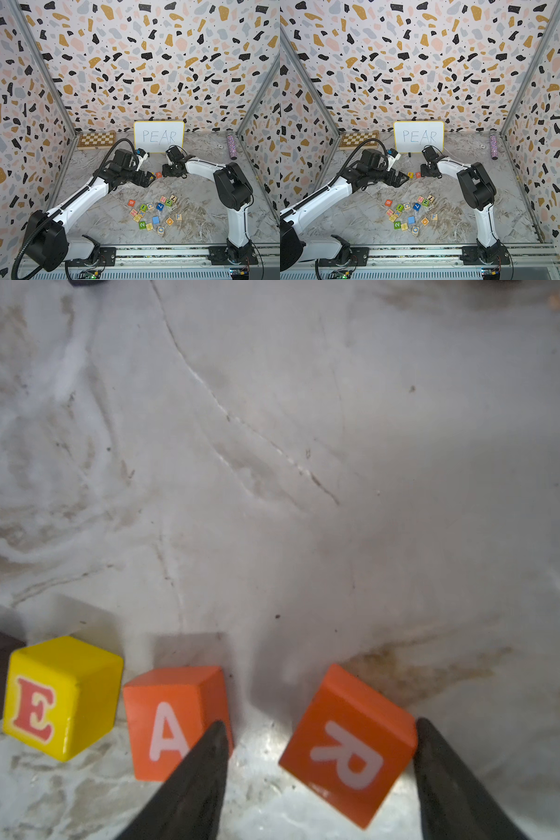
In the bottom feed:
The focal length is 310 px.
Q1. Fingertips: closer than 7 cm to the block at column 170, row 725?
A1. yes

